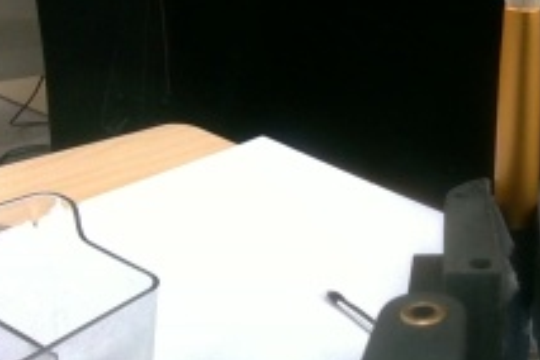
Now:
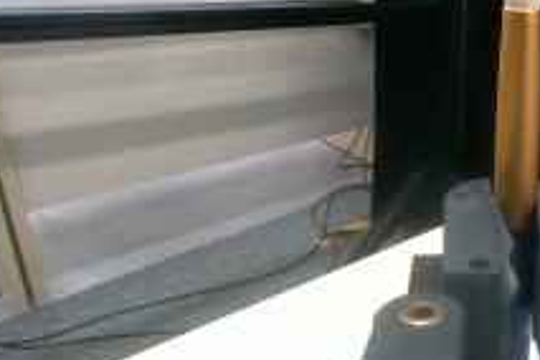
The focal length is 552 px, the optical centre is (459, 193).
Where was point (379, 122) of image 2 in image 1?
[49, 65]
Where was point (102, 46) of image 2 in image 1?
out of view
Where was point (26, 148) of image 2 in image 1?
out of view
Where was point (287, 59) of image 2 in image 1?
out of view
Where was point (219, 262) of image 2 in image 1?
out of view
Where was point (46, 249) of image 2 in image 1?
out of view
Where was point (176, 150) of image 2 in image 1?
out of view
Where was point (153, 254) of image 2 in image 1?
out of view
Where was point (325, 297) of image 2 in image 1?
out of view
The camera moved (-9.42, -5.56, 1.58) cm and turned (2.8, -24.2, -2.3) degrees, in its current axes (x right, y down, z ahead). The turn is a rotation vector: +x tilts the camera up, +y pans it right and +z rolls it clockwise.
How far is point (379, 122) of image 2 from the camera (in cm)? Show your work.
In image 1: (49, 65)
Lens distortion: too large to triangulate
Estimated depth ~ 139.0 cm
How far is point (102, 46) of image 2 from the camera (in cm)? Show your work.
In image 1: out of view, so can't triangulate
Estimated depth ~ 117.0 cm
